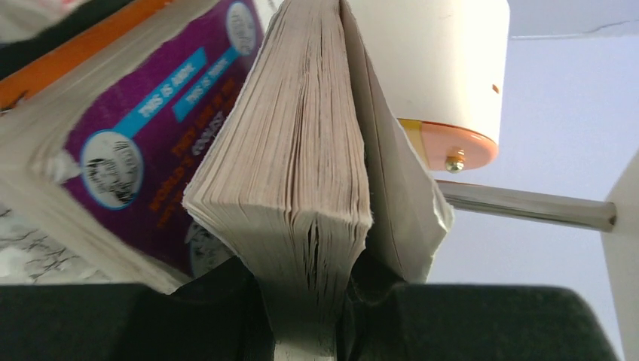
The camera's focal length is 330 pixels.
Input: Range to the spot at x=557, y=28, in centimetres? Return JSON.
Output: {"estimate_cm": 54.8}
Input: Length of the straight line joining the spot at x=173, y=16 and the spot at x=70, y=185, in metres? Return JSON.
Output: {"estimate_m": 0.080}
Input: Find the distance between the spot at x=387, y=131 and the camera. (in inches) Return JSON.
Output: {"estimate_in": 3.7}
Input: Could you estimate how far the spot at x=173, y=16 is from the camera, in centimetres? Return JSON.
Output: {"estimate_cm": 12.4}
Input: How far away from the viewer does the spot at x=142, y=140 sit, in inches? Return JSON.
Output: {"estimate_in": 4.1}
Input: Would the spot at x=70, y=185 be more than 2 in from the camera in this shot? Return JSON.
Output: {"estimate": true}
